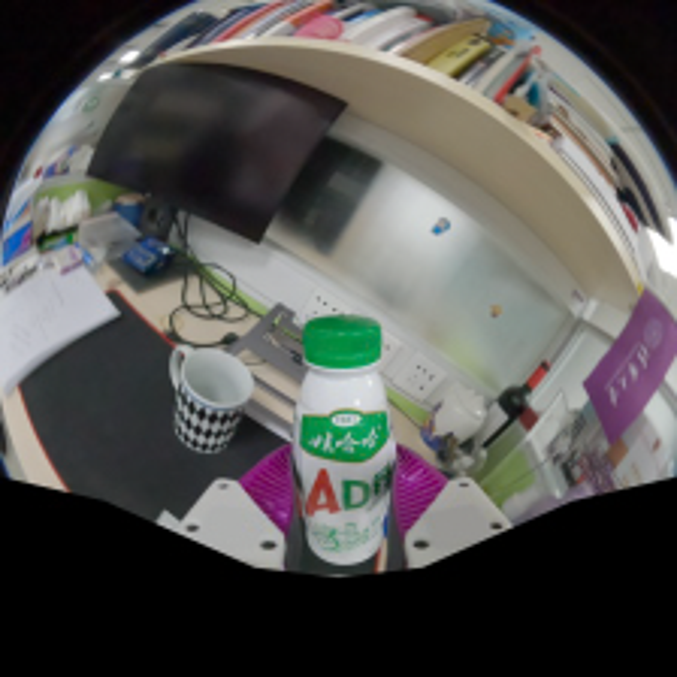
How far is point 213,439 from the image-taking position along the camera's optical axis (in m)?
0.25

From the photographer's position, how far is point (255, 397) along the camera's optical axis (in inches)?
15.12

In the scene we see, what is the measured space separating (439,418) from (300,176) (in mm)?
568

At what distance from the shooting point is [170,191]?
0.38 m

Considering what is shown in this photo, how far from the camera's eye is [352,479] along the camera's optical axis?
0.10 m

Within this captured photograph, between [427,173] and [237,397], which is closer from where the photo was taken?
[237,397]

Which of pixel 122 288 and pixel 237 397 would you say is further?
pixel 122 288

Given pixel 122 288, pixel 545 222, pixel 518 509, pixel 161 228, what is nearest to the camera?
pixel 518 509

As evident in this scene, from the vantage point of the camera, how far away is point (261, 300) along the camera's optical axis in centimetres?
56.3

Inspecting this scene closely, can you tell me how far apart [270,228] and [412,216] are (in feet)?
0.99

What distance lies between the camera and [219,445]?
0.26 metres

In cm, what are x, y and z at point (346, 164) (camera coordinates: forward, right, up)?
(45.4, 1.2, 35.0)

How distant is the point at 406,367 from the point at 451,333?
0.12 metres

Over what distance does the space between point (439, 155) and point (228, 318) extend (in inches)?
20.48

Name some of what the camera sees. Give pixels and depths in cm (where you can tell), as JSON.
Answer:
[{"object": "bottle", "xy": [343, 445], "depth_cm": 9.8}, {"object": "cup", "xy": [210, 394]}, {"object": "desk", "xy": [107, 379]}, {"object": "monitor", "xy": [213, 146], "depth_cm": 34.9}]

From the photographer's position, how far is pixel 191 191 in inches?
15.51

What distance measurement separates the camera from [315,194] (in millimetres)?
490

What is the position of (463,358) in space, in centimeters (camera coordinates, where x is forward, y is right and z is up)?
(54.8, 27.8, -4.7)
